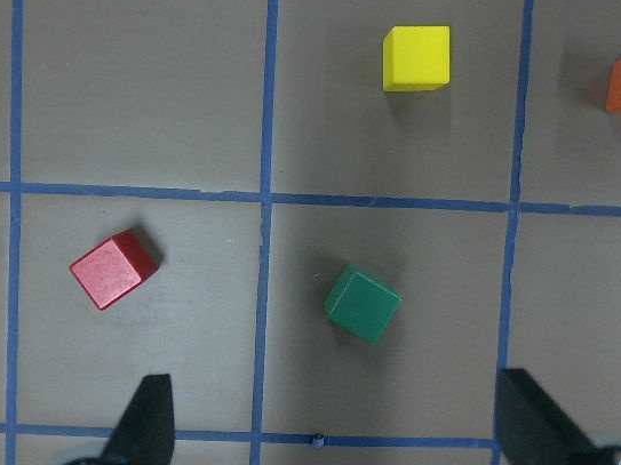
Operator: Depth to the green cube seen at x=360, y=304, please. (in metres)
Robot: Approximately 0.47 metres.
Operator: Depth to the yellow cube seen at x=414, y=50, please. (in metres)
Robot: Approximately 0.46 metres.
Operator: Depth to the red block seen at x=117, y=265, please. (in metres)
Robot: Approximately 0.46 metres.
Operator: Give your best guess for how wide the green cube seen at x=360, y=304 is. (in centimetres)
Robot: roughly 6 centimetres
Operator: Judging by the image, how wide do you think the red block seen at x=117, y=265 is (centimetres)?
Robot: Somewhere near 6 centimetres.
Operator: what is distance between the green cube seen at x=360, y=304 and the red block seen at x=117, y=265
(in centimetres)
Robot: roughly 22 centimetres
